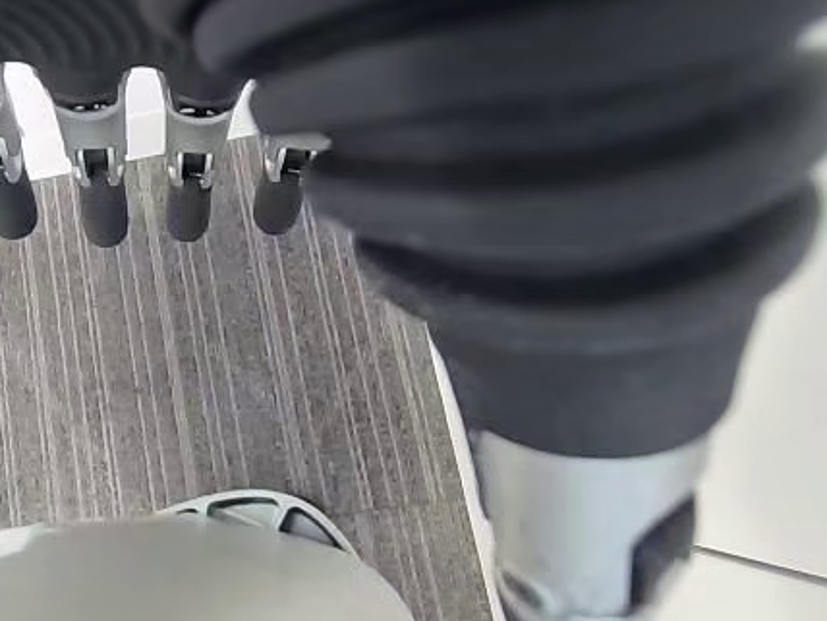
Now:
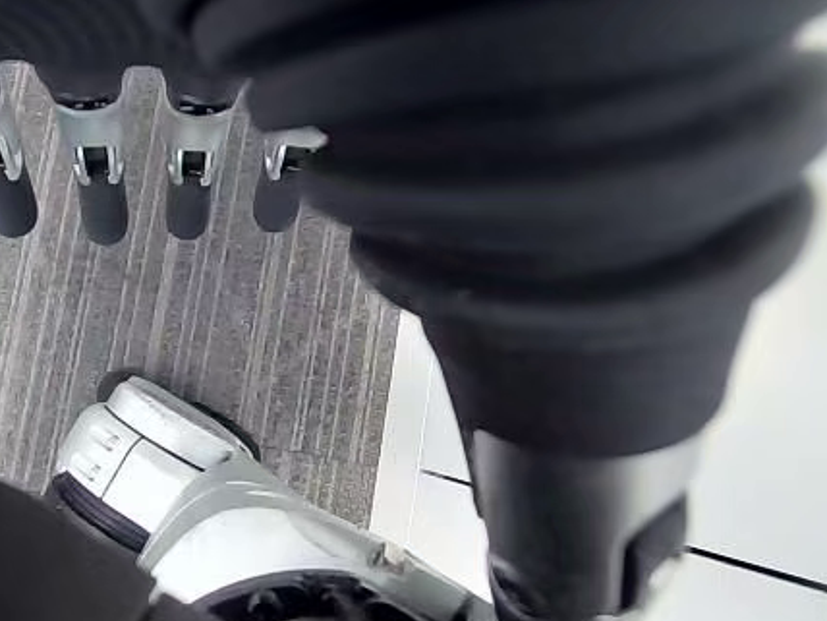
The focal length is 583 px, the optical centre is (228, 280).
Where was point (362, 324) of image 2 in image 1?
[387, 351]
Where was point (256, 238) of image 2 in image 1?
[247, 307]
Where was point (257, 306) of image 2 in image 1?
[273, 372]
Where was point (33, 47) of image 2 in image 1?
on the gripper
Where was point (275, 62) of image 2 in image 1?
on the gripper
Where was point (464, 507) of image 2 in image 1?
hidden
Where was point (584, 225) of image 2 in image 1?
on the gripper
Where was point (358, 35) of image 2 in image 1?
on the gripper
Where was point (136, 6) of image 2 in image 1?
on the gripper
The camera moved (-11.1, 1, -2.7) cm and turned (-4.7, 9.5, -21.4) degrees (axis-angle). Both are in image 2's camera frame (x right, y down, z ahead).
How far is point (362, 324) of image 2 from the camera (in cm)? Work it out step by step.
In image 1: (387, 351)
Lens distortion: small
Corrected for the turn = (387, 351) rotated by (4.7, -9.5, 21.4) degrees = (261, 336)
Shift in x = 261 - 362 = -101 px
Pixels from centre = 261 - 228 = 33 px
Depth = (focal length * move right - pixels from centre * move ahead) / shift = (583 * (-11.1) - 33 * (-2.7)) / (-101) = (-6471.3 - (-89.1)) / (-101) = -6382.2 / (-101) = 63.2 cm
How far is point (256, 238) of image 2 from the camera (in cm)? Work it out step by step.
In image 1: (247, 307)
Lens distortion: small
Corrected for the turn = (247, 307) rotated by (4.7, -9.5, 21.4) degrees = (150, 247)
Shift in x = 150 - 256 = -106 px
Pixels from centre = 150 - 228 = -78 px
Depth = (focal length * move right - pixels from centre * move ahead) / shift = (583 * (-11.1) - (-78) * (-2.7)) / (-106) = (-6471.3 - 210.6) / (-106) = -6681.9 / (-106) = 63.0 cm
